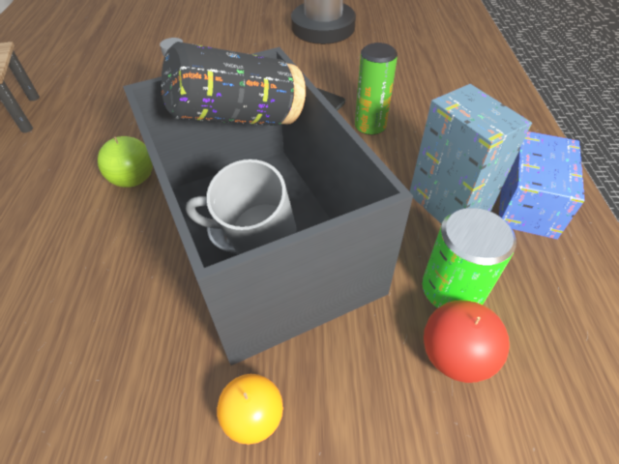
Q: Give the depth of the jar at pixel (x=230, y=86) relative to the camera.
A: 44.4 cm
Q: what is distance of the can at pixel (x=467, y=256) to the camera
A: 41.8 cm
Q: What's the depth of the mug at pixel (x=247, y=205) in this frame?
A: 53.1 cm
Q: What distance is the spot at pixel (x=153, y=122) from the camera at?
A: 54.3 cm
